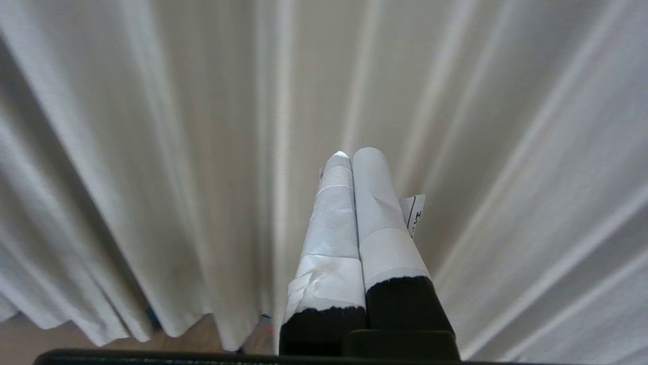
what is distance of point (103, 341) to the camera 969 mm
